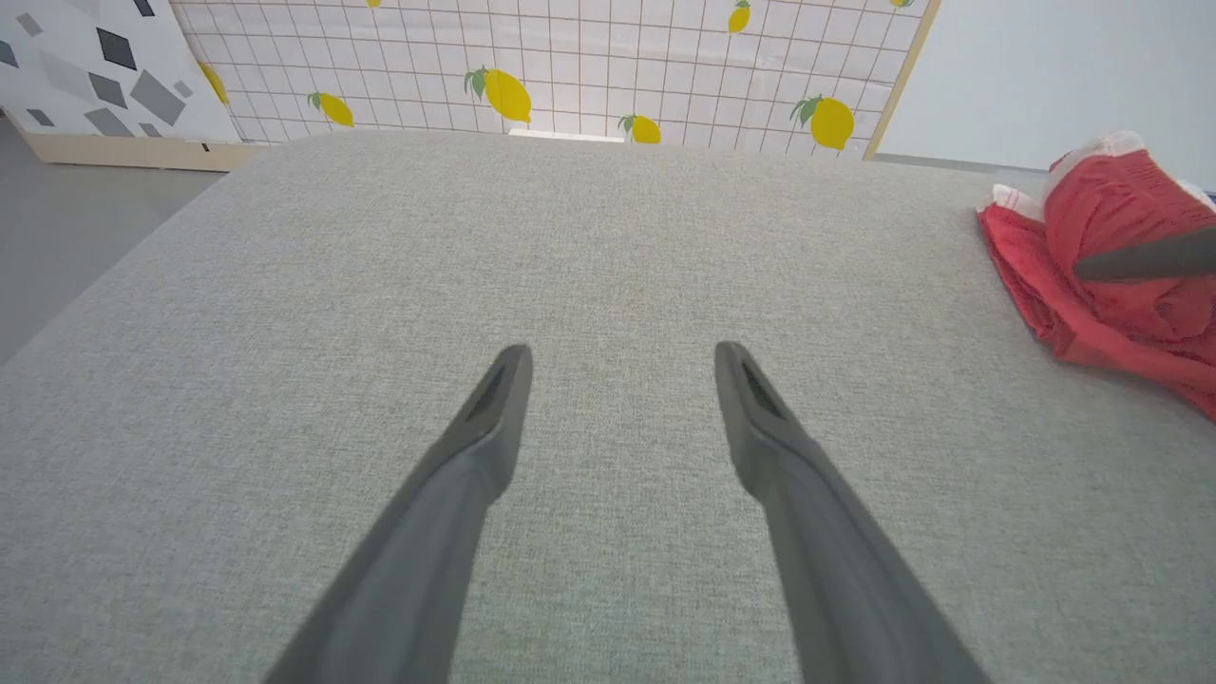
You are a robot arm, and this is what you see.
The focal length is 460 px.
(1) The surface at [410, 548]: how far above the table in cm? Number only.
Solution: 10.5
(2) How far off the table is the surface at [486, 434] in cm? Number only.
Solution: 9.8
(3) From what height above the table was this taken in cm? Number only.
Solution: 17.2
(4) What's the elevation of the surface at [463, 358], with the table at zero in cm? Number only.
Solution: 0.0
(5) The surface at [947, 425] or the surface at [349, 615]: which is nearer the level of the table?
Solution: surface at [947, 425]
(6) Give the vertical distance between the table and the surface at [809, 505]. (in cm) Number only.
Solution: 10.6
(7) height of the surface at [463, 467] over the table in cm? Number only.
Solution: 9.9
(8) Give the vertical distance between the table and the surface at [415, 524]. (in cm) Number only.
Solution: 10.4
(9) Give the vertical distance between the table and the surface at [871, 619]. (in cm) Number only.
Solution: 11.1
